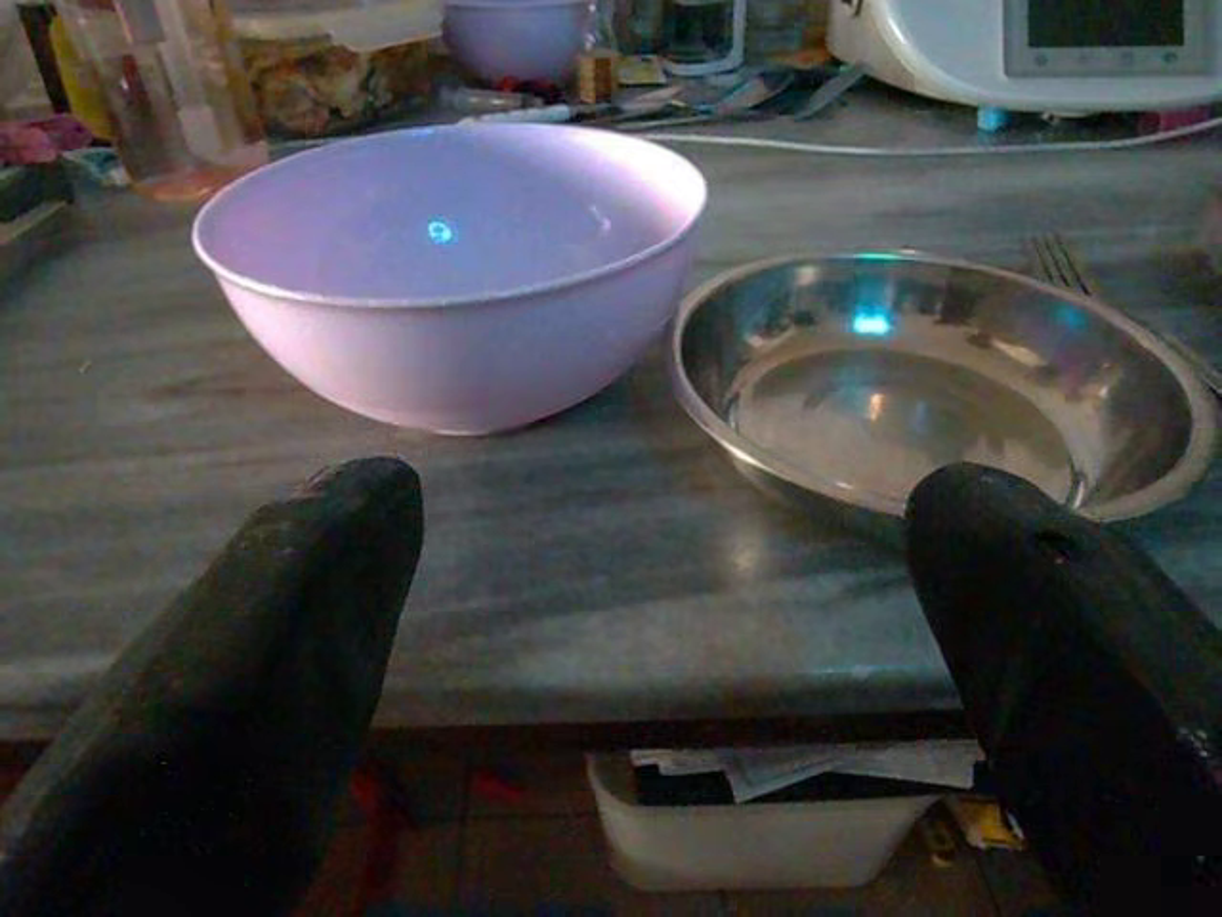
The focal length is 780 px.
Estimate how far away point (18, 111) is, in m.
0.465
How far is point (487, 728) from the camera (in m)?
0.177
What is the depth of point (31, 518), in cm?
21.8
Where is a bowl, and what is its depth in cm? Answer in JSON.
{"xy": [449, 266], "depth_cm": 28.2}
